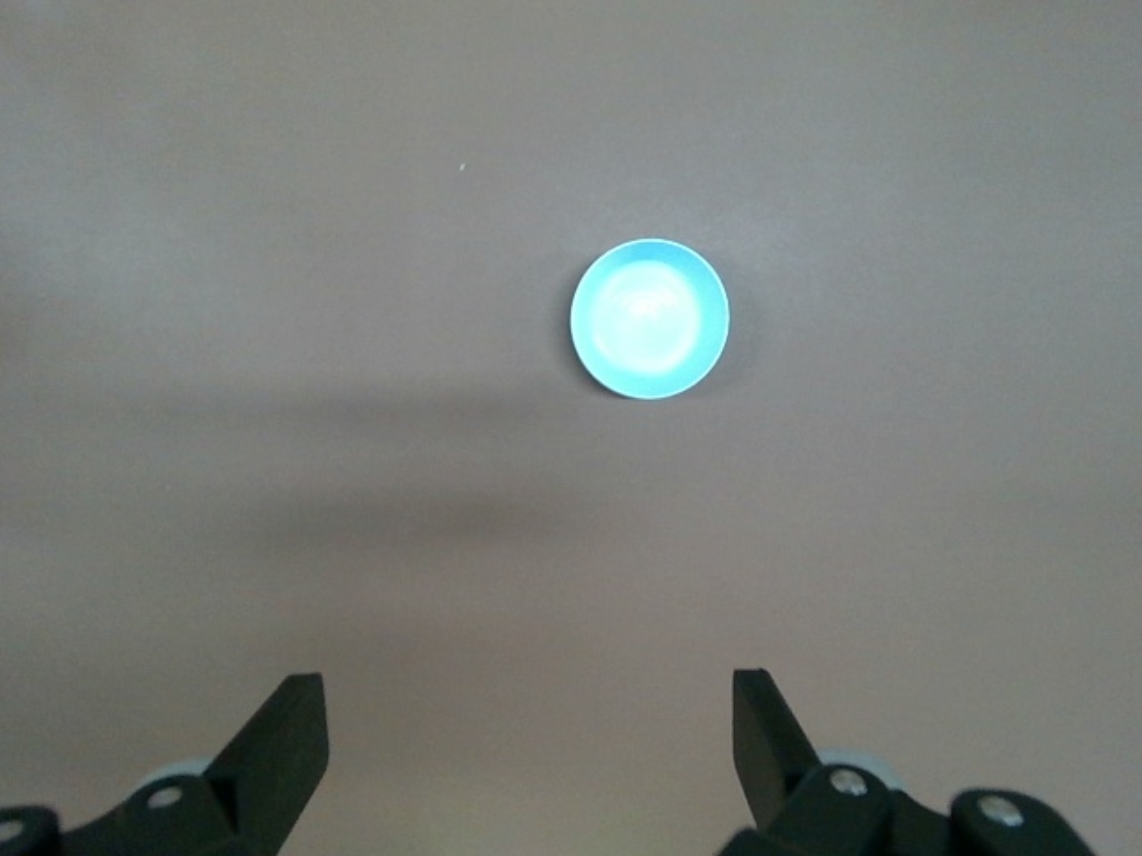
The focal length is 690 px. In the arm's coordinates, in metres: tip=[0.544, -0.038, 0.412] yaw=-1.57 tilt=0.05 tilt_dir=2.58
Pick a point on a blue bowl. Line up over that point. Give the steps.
Blue bowl: at (650, 318)
Spot straight below the gripper: (570, 424)
Offset right in the picture ≈ 0.065 m
Offset up in the picture ≈ 0.087 m
Picture right, in the arm's axes = (cos(yaw), sin(yaw)) = (cos(-1.57), sin(-1.57)) = (0.001, -1.000)
Picture up, in the arm's axes = (-sin(yaw), cos(yaw)) = (1.000, 0.001)
Move = offset right × picture right + offset up × picture up = 0.065 × (0.001, -1.000) + 0.087 × (1.000, 0.001) = (0.087, -0.065) m
Target = tip + move = (0.544, -0.038) + (0.087, -0.065) = (0.631, -0.103) m
Length of the move = √(0.087² + (-0.065)²) = 0.109 m
Lined up to begin with (within 0.02 m)? 0.109 ≥ 0.02, so no
